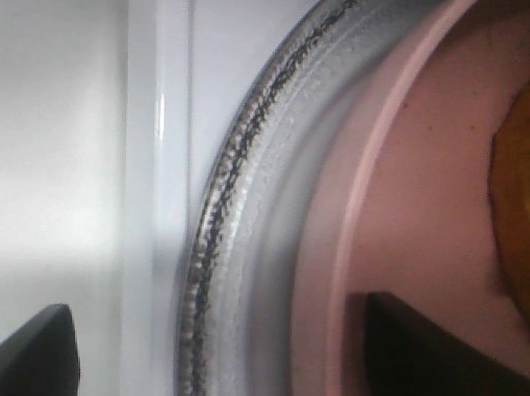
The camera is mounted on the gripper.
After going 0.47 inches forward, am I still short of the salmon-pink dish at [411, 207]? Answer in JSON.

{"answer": true}

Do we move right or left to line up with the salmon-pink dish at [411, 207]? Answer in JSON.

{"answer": "right"}

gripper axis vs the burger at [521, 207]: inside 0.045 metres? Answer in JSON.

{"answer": false}

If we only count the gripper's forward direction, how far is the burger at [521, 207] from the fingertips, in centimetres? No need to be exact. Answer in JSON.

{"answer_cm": 2}

